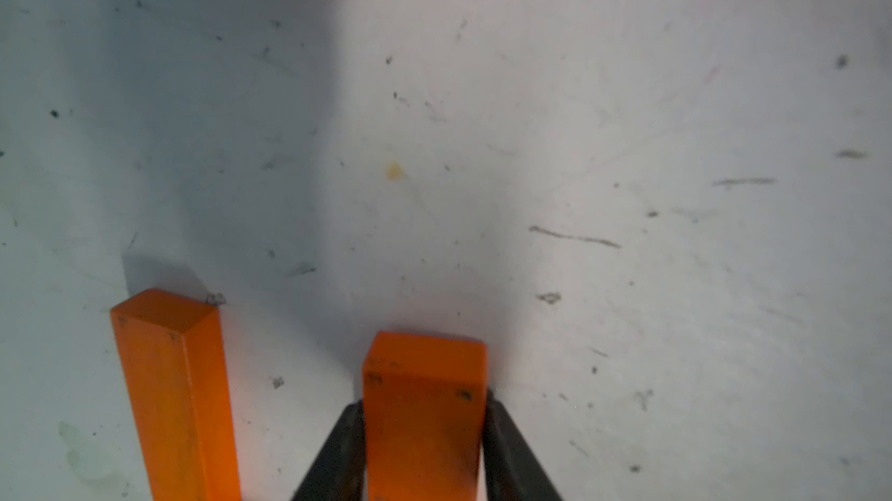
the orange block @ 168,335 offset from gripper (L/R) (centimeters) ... 7 to the left
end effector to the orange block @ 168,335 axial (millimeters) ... 14
